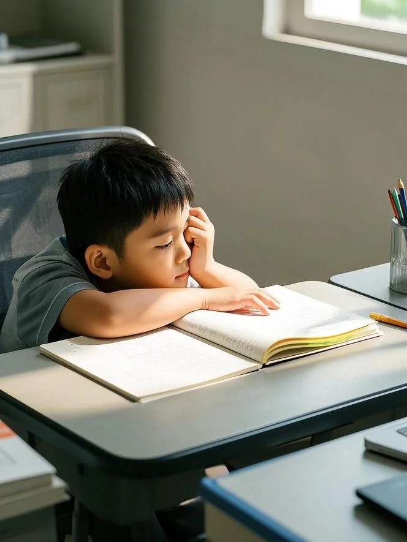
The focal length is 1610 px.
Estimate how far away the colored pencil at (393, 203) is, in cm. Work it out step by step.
Edge pixels: (392, 189), (398, 222)
Real size parallel to the image plane ≈ 4.7 cm
Size in pixels = sqrt((398 - 392)^2 + (222 - 189)^2) = 34 px
Distance from the camera = focal length * real size / size in pixels = 1610 * 4.7 / 34 = 222.6 cm
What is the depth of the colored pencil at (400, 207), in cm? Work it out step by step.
Edge pixels: (398, 188), (406, 227)
Real size parallel to the image plane ≈ 5.4 cm
Size in pixels = sqrt((406 - 398)^2 + (227 - 188)^2) = 40 px
Distance from the camera = focal length * real size / size in pixels = 1610 * 5.4 / 40 = 217.3 cm
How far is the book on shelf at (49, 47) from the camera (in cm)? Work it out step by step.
Edge pixels: (8, 51), (78, 42)
Real size parallel to the image plane ≈ 15.0 cm
Size in pixels = sqrt((78 - 8)^2 + (51 - 42)^2) = 71 px
Distance from the camera = focal length * real size / size in pixels = 1610 * 15.0 / 71 = 340.1 cm
